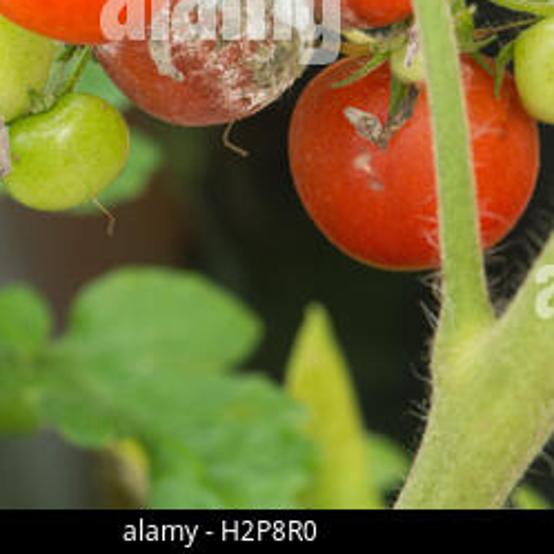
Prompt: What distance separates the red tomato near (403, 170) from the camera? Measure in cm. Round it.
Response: 35

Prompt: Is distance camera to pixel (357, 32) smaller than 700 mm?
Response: Yes

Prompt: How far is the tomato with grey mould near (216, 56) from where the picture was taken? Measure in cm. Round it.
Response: 32

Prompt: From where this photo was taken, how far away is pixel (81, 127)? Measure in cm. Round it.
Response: 32

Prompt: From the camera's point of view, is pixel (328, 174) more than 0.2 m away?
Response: Yes

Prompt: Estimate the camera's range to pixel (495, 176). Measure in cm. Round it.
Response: 35

